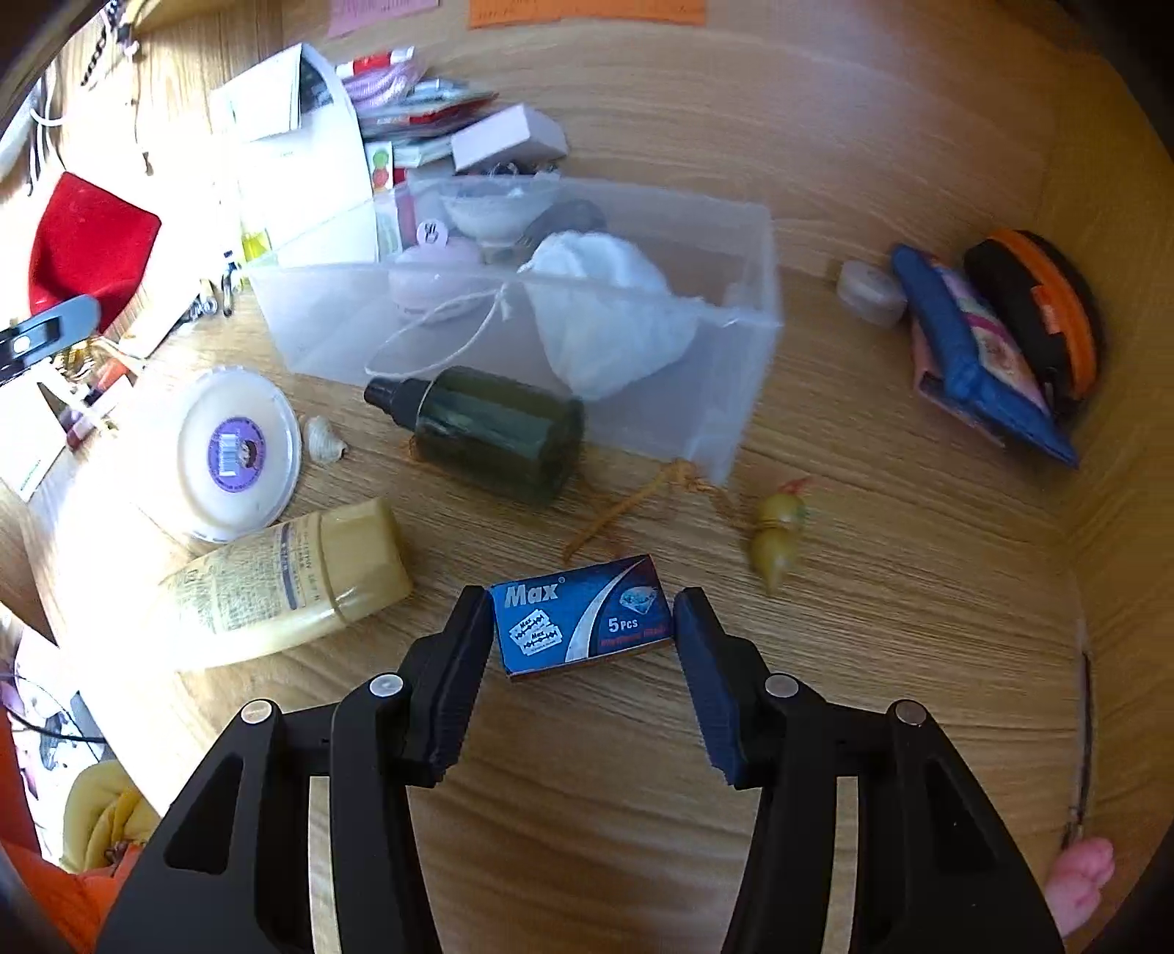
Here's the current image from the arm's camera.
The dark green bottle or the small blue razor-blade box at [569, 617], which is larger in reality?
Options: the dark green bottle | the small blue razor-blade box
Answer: the dark green bottle
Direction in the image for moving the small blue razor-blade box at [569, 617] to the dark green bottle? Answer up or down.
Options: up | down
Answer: up
